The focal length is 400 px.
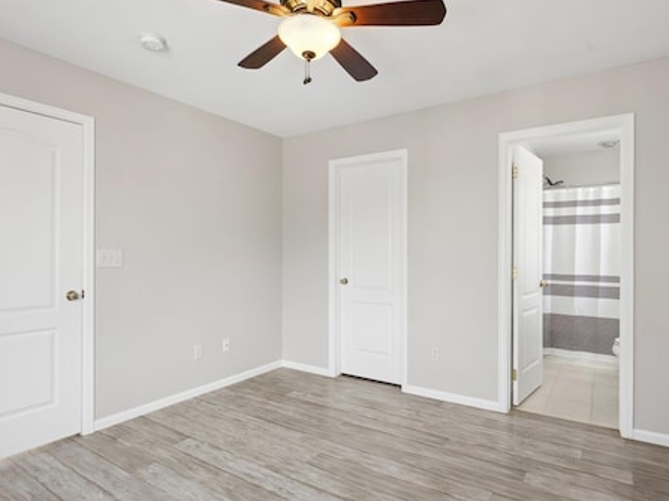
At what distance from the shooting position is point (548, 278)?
201 inches

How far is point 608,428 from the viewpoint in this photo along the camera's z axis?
283cm

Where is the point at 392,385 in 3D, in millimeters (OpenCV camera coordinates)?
(562, 1282, 3818)

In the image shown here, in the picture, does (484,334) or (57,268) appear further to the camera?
(484,334)

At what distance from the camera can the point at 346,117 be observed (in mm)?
3796

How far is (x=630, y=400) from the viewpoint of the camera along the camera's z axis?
2.66 m

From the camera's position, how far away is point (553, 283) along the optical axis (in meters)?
5.04

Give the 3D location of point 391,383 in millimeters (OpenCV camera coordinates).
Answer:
(551, 1274, 3836)

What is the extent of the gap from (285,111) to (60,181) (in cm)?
184

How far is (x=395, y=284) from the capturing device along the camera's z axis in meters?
3.78

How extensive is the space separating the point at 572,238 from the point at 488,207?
247 centimetres

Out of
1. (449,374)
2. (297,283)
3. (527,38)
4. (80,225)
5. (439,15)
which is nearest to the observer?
(439,15)

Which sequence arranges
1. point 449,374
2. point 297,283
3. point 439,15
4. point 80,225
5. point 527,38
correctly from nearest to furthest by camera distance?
1. point 439,15
2. point 527,38
3. point 80,225
4. point 449,374
5. point 297,283

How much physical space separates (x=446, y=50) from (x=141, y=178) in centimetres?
241

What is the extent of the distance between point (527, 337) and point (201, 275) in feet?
9.51

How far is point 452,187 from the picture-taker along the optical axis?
3378mm

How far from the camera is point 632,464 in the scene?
2358mm

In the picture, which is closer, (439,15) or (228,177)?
(439,15)

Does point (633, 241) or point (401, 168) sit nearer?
point (633, 241)

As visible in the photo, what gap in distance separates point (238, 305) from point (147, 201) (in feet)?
4.36

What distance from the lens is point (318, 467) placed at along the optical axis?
2.39 meters

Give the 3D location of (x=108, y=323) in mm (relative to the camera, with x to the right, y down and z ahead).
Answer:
(-1637, 533, 2967)

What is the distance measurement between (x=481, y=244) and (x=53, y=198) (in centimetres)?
309
